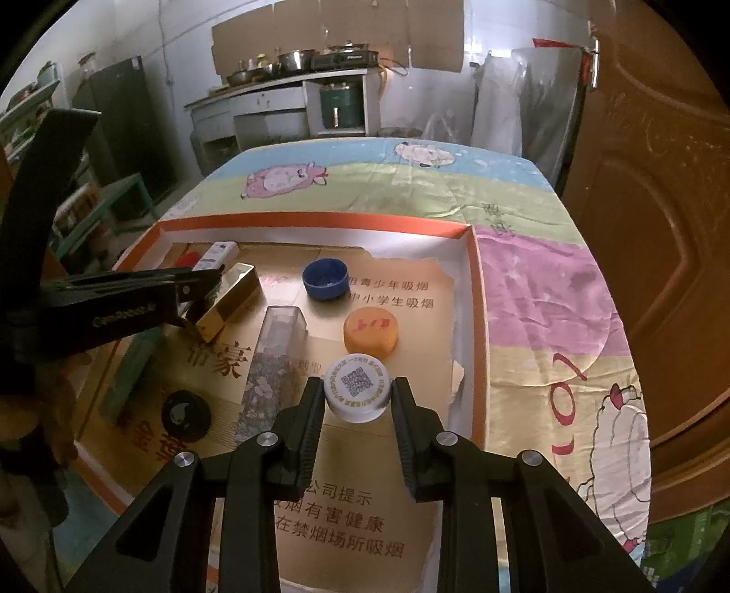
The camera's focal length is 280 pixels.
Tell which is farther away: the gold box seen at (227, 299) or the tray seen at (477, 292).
The gold box
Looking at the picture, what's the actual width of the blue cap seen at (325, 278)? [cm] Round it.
3 cm
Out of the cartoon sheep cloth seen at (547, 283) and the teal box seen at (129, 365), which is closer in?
The teal box
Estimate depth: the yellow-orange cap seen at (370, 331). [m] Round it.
0.15 m
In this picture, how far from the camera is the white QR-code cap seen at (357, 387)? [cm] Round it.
12 cm
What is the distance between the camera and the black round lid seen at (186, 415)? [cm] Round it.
12 cm
